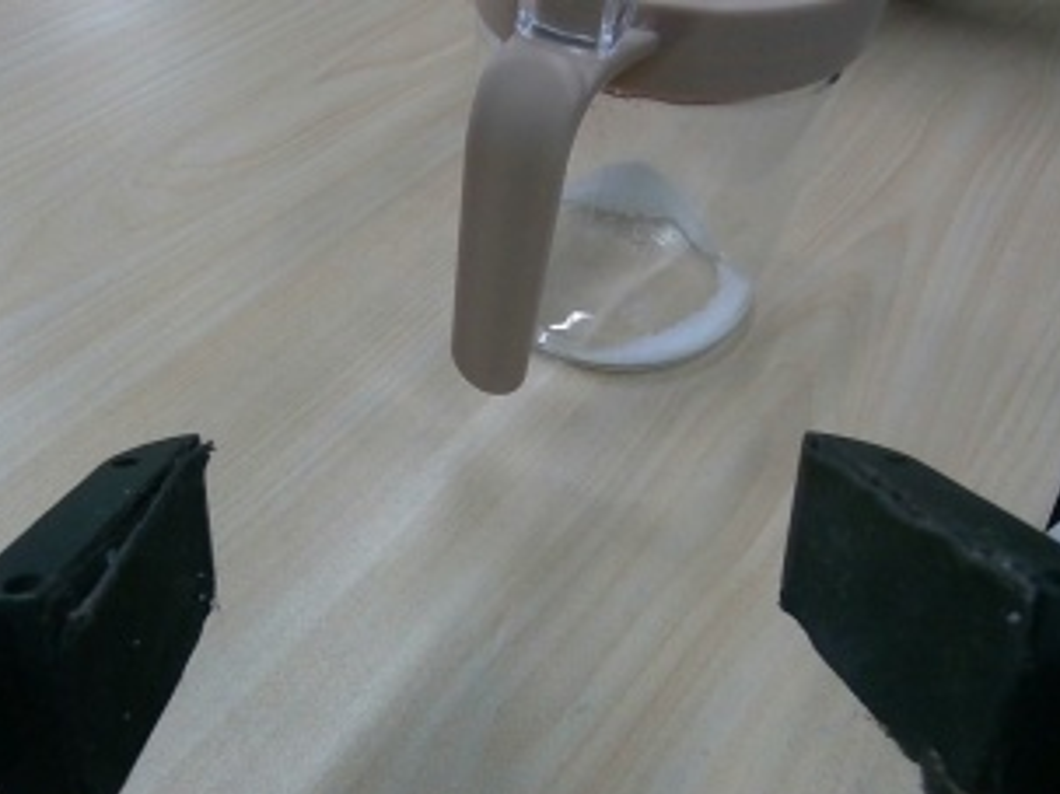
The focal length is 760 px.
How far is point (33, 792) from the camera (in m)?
0.067
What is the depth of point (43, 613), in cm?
6.3
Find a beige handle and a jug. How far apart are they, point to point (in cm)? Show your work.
Beige handle: pixel (540, 82), depth ≈ 11.8 cm
Jug: pixel (606, 257), depth ≈ 17.2 cm
Difference across the image ≈ 2.7 cm
Depth difference = 17.2 - 11.8 = 5.4 cm
Total distance = sqrt(difference across the image^2 + depth difference^2) = sqrt(2.7^2 + 5.4^2) = 6.0 cm
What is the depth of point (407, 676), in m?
0.150
